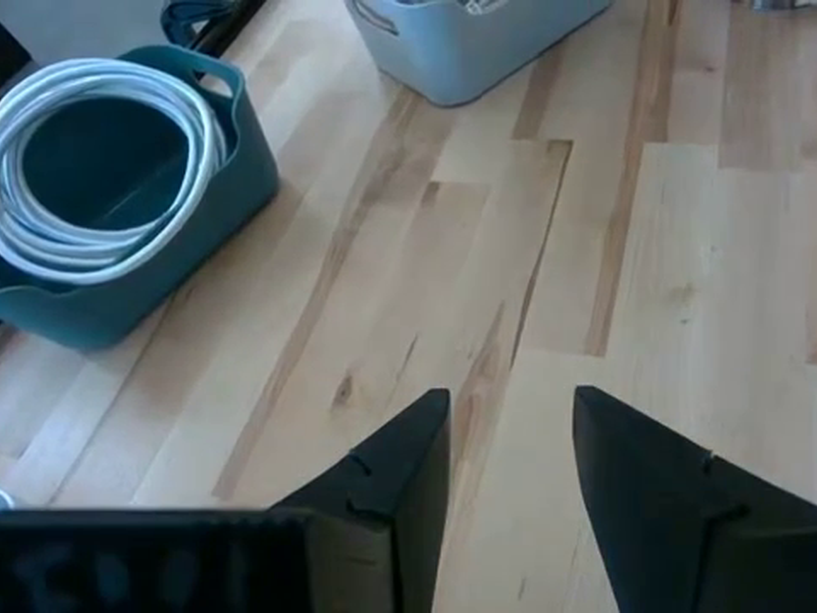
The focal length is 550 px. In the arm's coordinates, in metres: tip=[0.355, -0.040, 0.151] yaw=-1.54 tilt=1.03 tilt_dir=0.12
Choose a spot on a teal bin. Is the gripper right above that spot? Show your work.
Teal bin: at (104, 159)
Spot straight below the gripper: (539, 580)
Error right in the image ≈ -0.295 m
Error up in the image ≈ 0.292 m
Image right, in the arm's axes = (cos(yaw), sin(yaw)) = (cos(-1.54), sin(-1.54)) = (0.031, -1.000)
Image up, in the arm's axes = (-sin(yaw), cos(yaw)) = (1.000, 0.031)
Move = error right × image right + error up × image up = -0.295 × (0.031, -1.000) + 0.292 × (1.000, 0.031) = (0.283, 0.304) m
New position = tip + move = (0.355, -0.040) + (0.283, 0.304) = (0.638, 0.264) m
Distance to move = √(0.283² + 0.304²) = 0.415 m
Lined up (within 0.02 m)? 0.415 ≥ 0.02, so no
